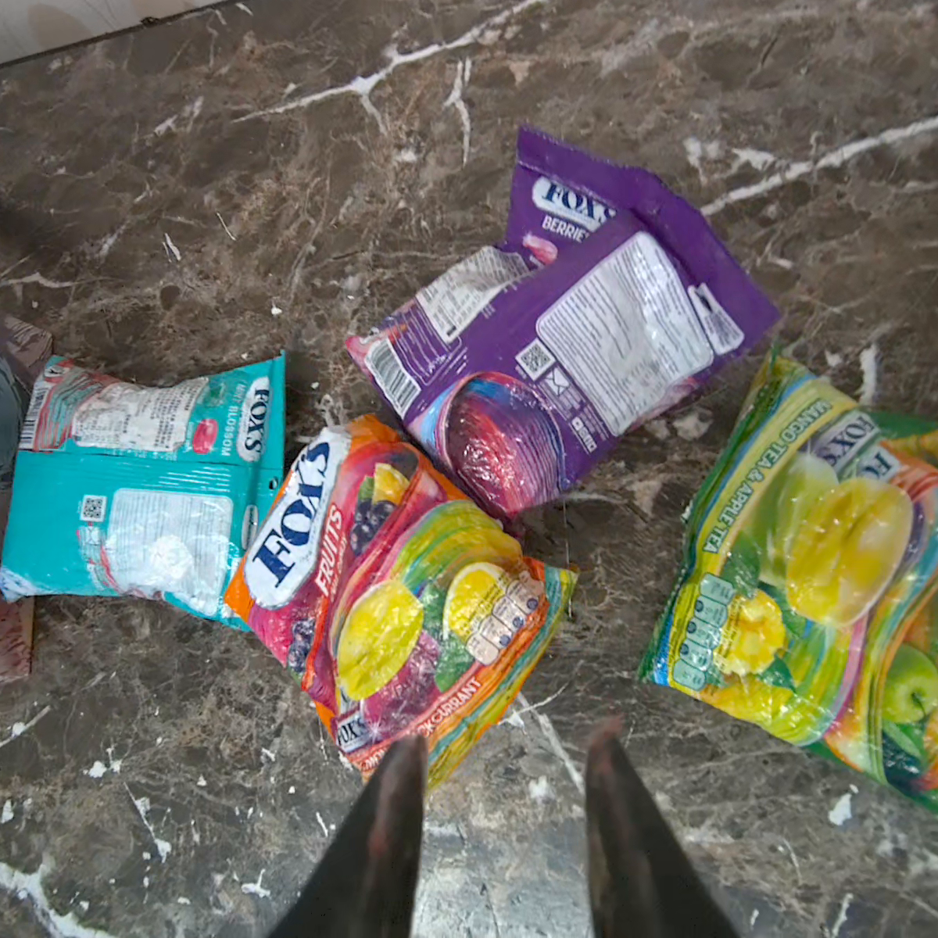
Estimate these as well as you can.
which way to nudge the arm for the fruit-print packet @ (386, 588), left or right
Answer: Left
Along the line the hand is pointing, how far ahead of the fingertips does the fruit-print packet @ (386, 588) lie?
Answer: Approx. 10.0 centimetres
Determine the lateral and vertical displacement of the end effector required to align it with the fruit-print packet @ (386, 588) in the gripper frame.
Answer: Left by 4.6 centimetres and down by 4.3 centimetres
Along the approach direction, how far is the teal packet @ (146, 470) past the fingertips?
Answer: Approx. 17.3 centimetres
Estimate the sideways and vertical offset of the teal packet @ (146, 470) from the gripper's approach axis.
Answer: Left by 18.2 centimetres and down by 3.3 centimetres
